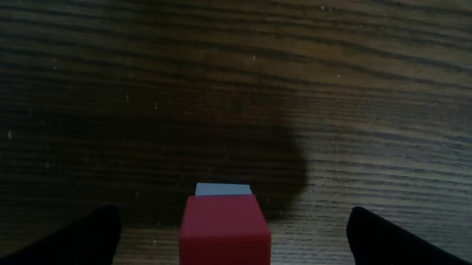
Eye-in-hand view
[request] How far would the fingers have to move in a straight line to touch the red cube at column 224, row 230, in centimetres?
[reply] 2.9 centimetres
